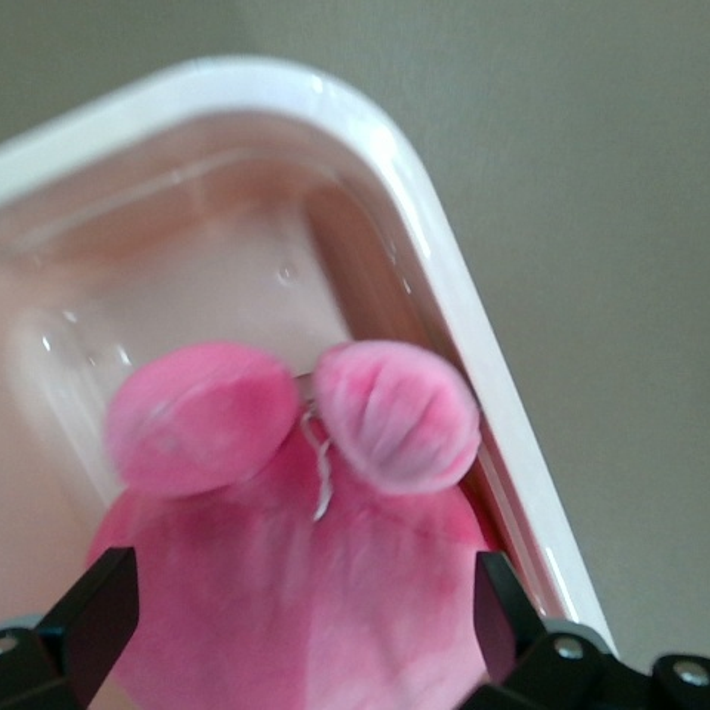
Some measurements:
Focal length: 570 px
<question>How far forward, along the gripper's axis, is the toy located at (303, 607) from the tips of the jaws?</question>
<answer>0.7 inches.</answer>
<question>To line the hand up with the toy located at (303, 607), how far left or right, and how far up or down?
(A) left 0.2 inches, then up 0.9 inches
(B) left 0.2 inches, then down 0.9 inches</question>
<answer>B</answer>
